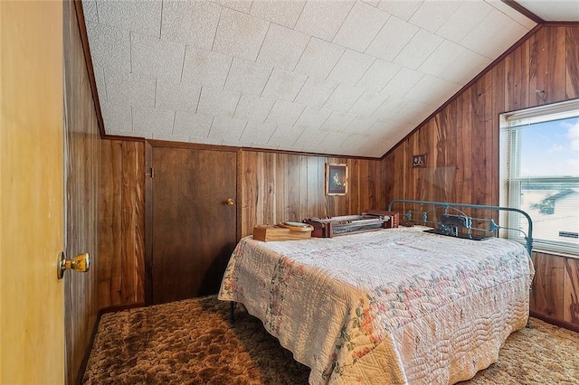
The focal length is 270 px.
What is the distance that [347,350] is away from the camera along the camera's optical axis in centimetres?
106

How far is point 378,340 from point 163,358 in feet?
4.67

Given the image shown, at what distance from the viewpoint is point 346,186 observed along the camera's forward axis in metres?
3.41

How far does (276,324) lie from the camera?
154cm

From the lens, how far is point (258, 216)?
9.55 feet

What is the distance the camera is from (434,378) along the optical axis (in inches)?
49.4

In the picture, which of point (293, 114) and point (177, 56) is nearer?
point (177, 56)

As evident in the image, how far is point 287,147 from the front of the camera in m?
2.97

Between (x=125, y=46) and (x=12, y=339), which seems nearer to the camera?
(x=12, y=339)

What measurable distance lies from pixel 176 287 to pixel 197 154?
1.30 metres

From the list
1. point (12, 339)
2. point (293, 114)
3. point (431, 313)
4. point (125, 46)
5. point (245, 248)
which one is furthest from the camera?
point (293, 114)

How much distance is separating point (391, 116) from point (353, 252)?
1744mm

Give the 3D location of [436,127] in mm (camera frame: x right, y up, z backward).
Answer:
(1628, 716, -3018)

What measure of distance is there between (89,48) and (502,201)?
3415 mm

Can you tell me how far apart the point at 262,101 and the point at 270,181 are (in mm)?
949

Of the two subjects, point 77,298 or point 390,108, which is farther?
point 390,108

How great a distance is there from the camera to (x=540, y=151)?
238 centimetres

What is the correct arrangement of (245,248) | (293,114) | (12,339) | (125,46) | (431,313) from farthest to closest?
(293,114), (245,248), (125,46), (431,313), (12,339)

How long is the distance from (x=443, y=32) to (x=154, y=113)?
228cm

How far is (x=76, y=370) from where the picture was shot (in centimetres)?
141

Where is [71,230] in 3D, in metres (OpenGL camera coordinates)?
(-0.99, -0.17, -1.24)

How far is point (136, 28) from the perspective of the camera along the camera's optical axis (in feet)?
5.03

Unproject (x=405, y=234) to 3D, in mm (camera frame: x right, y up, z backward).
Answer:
(1013, -367, -2375)
